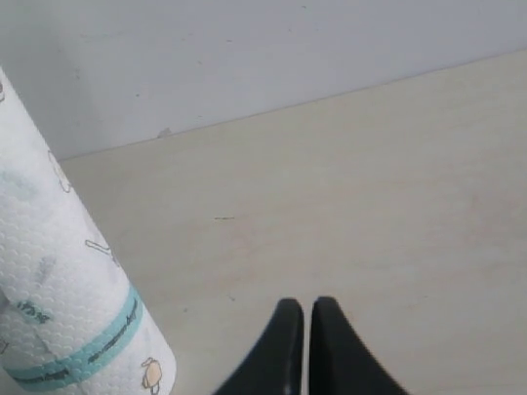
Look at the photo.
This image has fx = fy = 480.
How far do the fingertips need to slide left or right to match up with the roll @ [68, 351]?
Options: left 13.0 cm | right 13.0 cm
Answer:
left 13.0 cm
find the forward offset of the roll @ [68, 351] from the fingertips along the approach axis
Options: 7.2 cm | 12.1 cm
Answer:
12.1 cm
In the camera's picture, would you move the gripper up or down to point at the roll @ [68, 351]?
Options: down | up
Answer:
down
